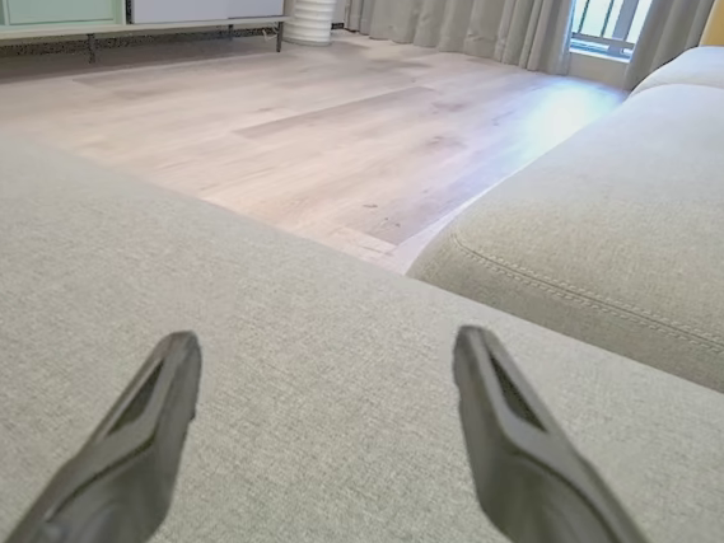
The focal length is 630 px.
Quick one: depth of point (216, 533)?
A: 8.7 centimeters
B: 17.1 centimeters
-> B
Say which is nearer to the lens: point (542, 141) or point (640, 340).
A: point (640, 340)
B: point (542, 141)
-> A
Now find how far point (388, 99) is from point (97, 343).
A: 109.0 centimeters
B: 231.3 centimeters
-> B
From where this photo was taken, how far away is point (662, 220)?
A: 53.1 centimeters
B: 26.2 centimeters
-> A
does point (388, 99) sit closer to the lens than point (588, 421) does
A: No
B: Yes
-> A
